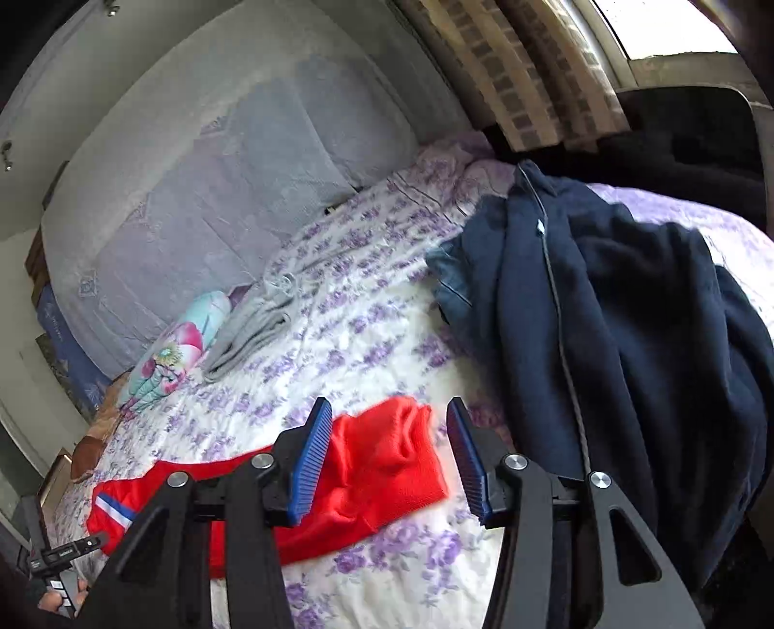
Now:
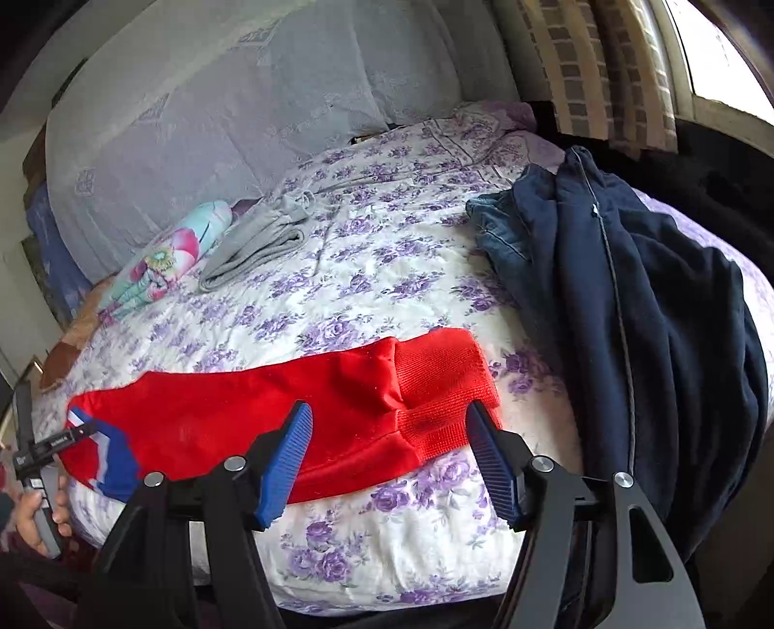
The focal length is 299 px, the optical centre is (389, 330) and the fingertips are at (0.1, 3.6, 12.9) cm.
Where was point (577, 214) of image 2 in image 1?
[520, 238]
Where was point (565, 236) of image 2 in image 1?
[505, 268]
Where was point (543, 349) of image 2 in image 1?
[493, 399]
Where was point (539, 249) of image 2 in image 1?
[478, 292]
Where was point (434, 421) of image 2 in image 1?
[387, 488]
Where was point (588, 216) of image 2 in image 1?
[533, 236]
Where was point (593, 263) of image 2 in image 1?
[533, 291]
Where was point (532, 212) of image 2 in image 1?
[476, 250]
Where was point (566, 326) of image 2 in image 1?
[505, 371]
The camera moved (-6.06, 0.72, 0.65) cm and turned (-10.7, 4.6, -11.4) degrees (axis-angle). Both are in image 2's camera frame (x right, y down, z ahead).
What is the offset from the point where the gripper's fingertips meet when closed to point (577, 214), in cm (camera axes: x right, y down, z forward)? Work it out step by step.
In image 1: (520, 238)
Lens distortion: too large to triangulate
Depth ≈ 22.0 cm
Right of the camera ≈ 17.3 cm
Down from the camera ≈ -10.7 cm
Offset = (right, down, depth) − fingertips = (17.3, -10.7, 22.0) − (0.1, 3.6, 12.9) = (17.2, -14.3, 9.1) cm
Would the fingertips close on that exact spot? no
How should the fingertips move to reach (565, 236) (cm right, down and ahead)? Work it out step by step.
In image 1: (505, 268)
Lens distortion: too large to triangulate
Depth ≈ 20.3 cm
Right of the camera ≈ 14.3 cm
Down from the camera ≈ -7.6 cm
Offset = (right, down, depth) − fingertips = (14.3, -7.6, 20.3) − (0.1, 3.6, 12.9) = (14.2, -11.2, 7.4) cm
Would the fingertips close on that exact spot? no
